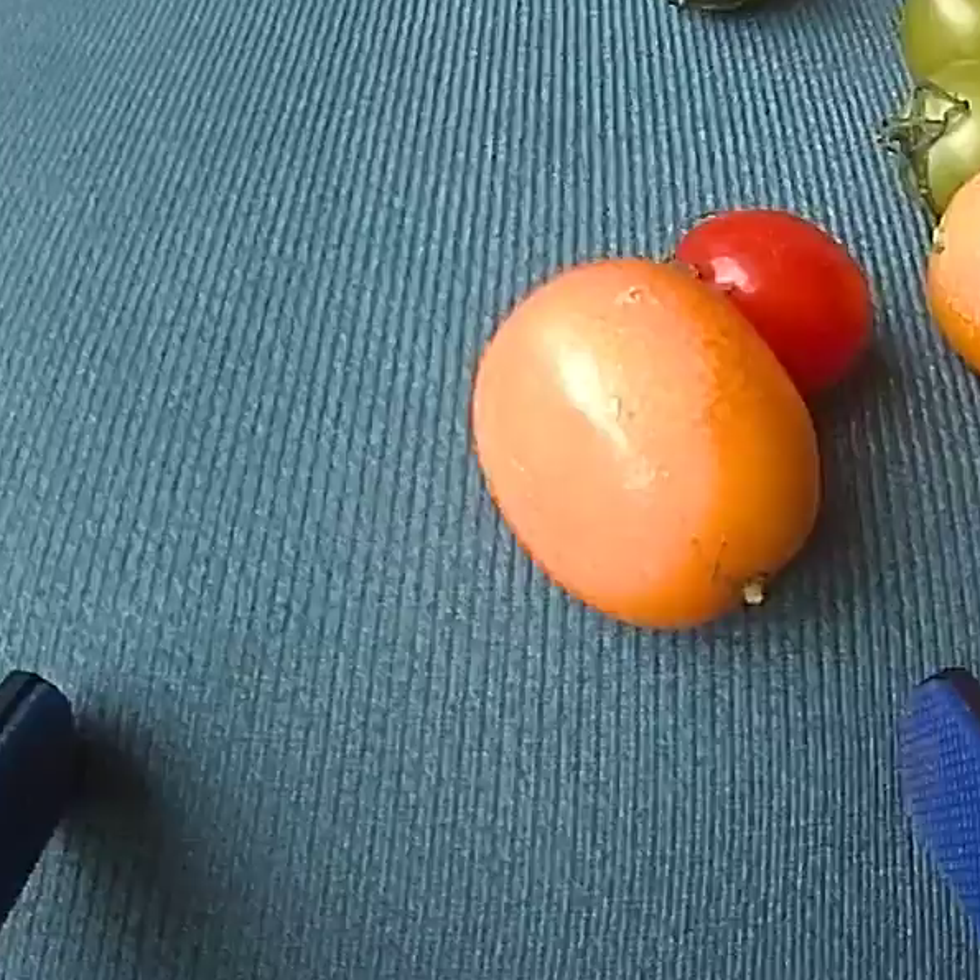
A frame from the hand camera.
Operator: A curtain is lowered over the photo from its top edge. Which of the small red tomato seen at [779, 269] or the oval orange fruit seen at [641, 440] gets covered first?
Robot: the small red tomato
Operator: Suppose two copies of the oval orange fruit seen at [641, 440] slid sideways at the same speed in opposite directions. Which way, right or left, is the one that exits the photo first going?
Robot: right
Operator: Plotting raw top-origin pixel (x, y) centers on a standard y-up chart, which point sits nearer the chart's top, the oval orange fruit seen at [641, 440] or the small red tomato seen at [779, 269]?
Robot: the oval orange fruit
